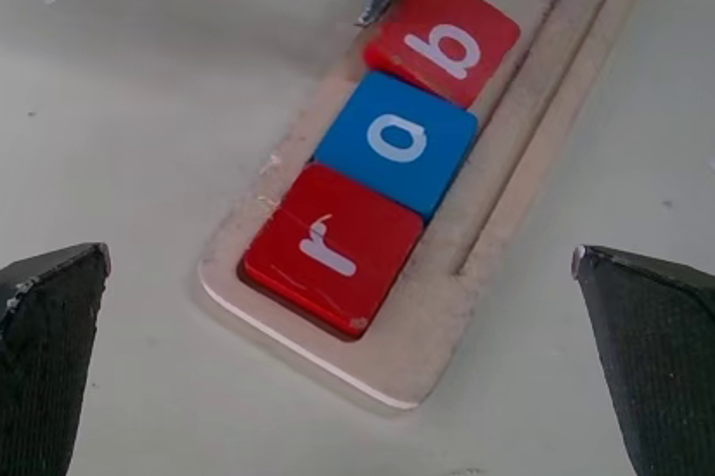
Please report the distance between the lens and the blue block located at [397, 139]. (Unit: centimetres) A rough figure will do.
17 cm

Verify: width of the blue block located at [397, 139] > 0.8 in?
yes

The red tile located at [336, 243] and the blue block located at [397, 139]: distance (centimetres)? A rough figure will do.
3 cm

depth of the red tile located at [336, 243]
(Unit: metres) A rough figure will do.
0.15 m

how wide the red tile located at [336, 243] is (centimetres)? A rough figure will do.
3 cm

